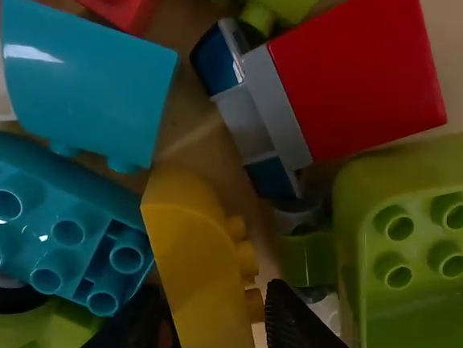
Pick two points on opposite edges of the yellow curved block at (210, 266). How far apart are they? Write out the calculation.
Actual size ≈ 2.5 cm
Edge pixels: (161, 281), (255, 253)
Size in the image = √((255 - 161)² + (281 - 253)²) = 98 px
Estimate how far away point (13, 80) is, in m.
0.064
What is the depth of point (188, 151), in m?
0.099
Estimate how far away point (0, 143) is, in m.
0.081
